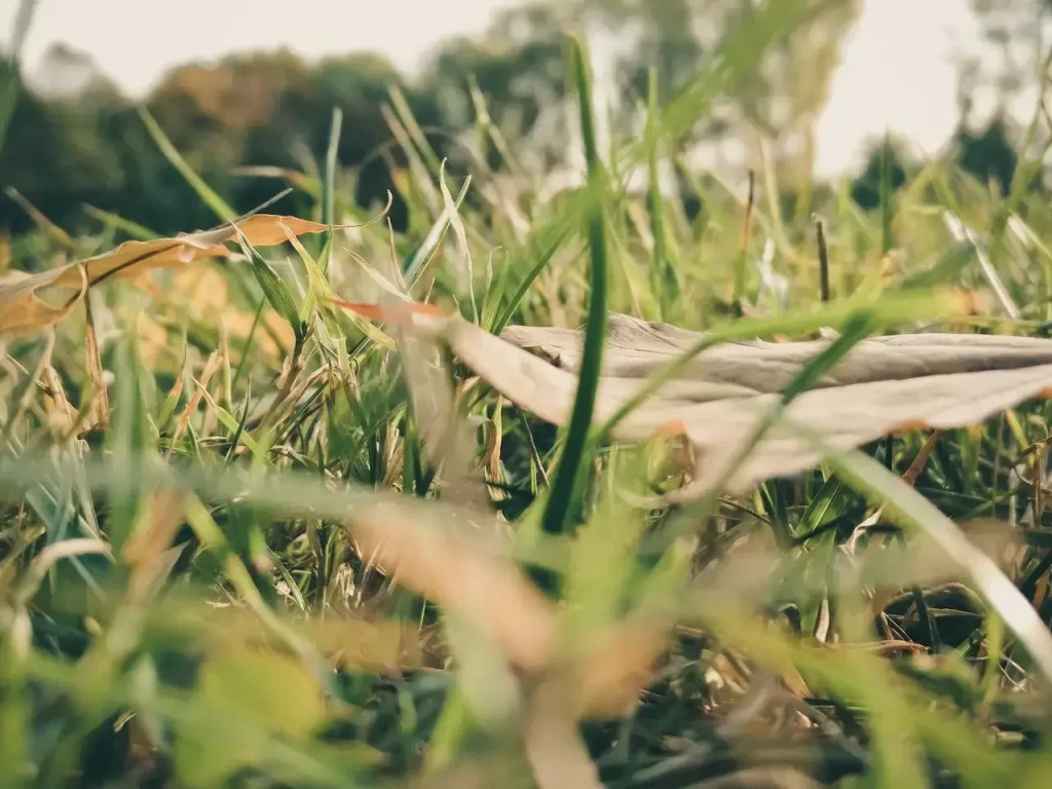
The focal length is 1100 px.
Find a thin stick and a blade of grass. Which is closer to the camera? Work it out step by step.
Thin stick: at (823, 259), depth ≈ 31.3 cm
Blade of grass: at (596, 321), depth ≈ 15.4 cm
Comparison: 15.4 < 31.3
Answer: blade of grass
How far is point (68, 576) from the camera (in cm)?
16.3
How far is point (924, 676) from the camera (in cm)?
15.4
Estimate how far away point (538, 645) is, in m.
0.14
